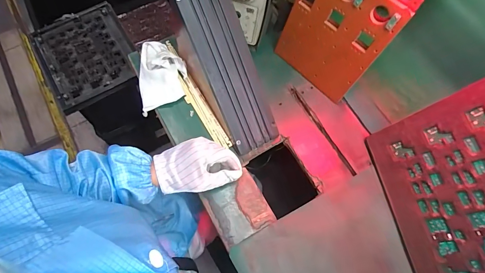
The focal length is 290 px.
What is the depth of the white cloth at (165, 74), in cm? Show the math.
Opposite edges: (145, 42), (145, 117)
True size ~ 13.6 cm
Size in pixels = 117 - 42 = 75 px
Distance = focal length * true size / size in pixels = 290 * 13.6 / 75 = 52.6 cm
